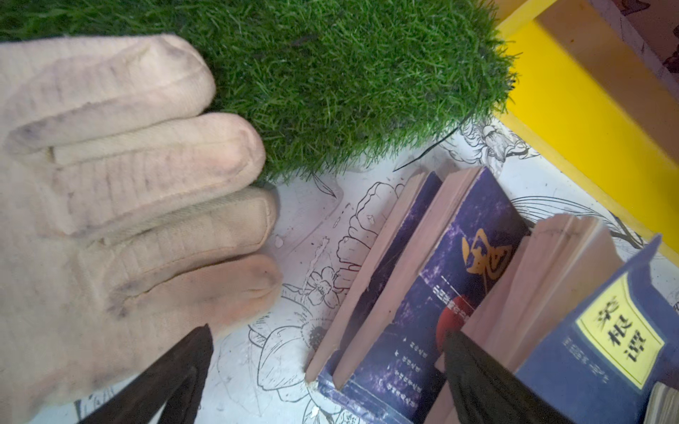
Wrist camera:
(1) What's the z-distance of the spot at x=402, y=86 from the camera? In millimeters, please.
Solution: 152 millimeters
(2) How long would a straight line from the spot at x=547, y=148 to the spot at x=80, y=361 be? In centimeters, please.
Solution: 36.3 centimeters
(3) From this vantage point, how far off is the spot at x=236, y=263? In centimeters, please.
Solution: 12.6 centimeters
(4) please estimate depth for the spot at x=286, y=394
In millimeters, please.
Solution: 141 millimeters
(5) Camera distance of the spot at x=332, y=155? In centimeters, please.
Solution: 14.3 centimeters
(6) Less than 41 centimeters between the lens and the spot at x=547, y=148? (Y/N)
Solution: Y
